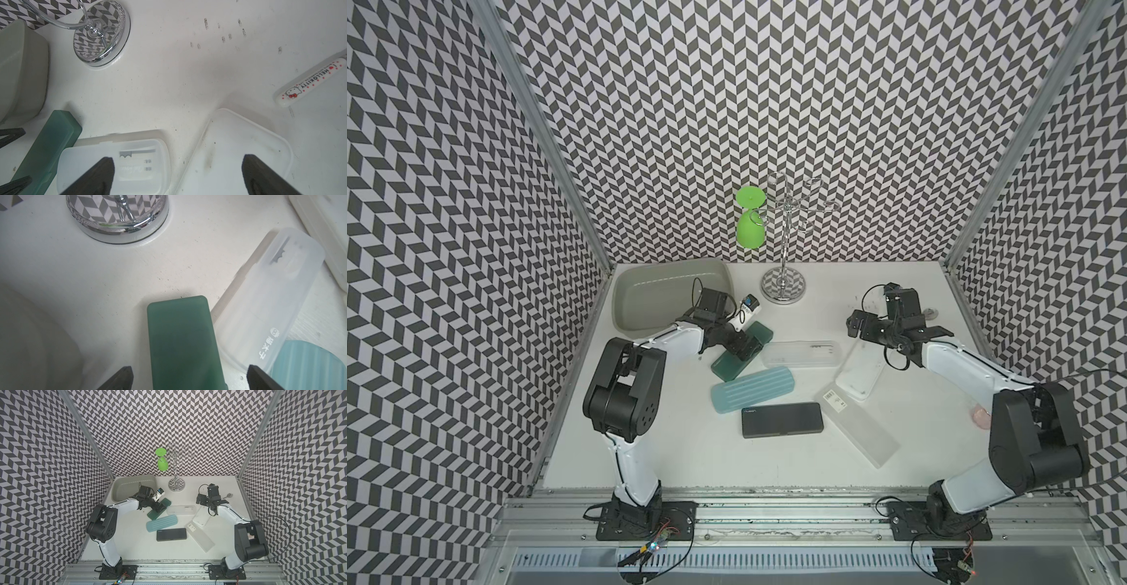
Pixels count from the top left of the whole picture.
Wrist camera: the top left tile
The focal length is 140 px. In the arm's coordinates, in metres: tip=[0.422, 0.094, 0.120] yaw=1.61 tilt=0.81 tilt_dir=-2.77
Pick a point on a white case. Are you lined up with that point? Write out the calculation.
White case: at (238, 145)
Where the gripper would land, going straight down: (193, 141)
Error right in the image: about 0.053 m
Error up in the image: about 0.001 m
Image right, in the arm's axes = (cos(yaw), sin(yaw)) = (cos(1.61), sin(1.61)) = (-0.039, 0.999)
Image up, in the arm's axes = (-sin(yaw), cos(yaw)) = (-0.999, -0.039)
Move = error right * image right + error up * image up = 0.053 * (-0.039, 0.999) + 0.001 * (-0.999, -0.039) = (-0.003, 0.053) m
New position = tip + move = (0.422, 0.094) + (-0.003, 0.053) = (0.419, 0.147) m
Distance to move = sqrt((-0.003)^2 + 0.053^2) = 0.053 m
Lined up (within 0.02 m)? 0.053 >= 0.02, so no
